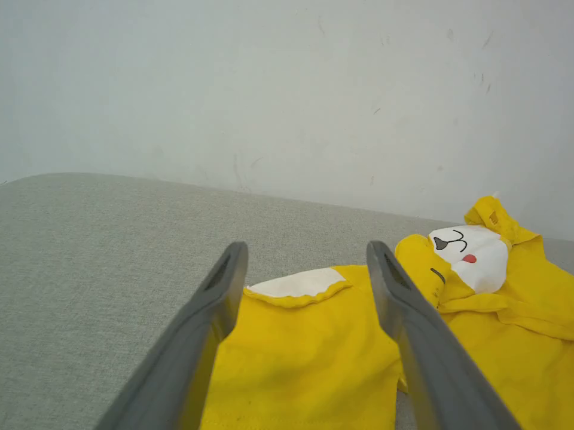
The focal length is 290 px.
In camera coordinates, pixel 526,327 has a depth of 0.236 meters.
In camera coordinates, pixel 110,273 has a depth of 0.262 meters.
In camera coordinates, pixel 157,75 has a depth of 0.509 meters.
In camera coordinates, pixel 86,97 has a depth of 0.537 meters.
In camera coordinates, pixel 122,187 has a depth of 0.412 meters.
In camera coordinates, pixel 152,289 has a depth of 0.250 meters.
